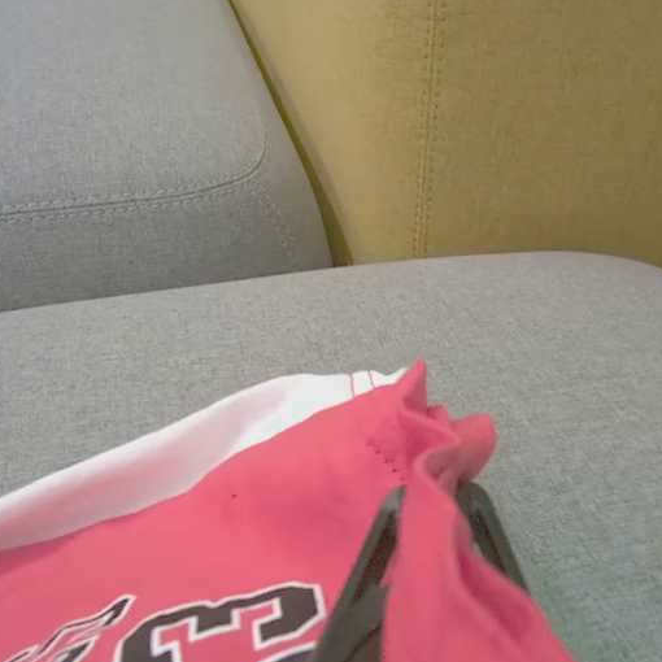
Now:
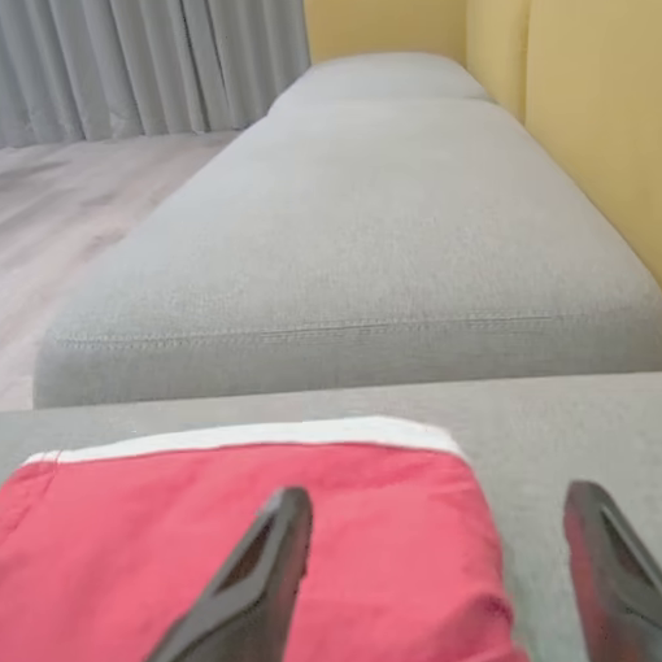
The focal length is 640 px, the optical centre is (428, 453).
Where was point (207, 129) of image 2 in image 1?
out of view
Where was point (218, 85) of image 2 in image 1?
out of view
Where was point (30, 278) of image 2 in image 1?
out of view
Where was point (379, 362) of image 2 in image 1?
out of view
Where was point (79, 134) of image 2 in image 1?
out of view
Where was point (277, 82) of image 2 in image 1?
out of view
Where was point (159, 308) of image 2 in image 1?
out of view
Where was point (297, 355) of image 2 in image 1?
out of view
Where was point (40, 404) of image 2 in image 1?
out of view
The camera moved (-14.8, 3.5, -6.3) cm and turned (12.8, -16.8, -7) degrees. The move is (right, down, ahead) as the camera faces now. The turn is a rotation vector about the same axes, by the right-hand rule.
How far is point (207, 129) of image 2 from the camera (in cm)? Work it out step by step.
In image 1: out of view, so can't triangulate
Depth ≈ 320.8 cm
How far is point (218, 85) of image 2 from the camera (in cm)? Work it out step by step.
In image 1: out of view, so can't triangulate
Depth ≈ 310.9 cm
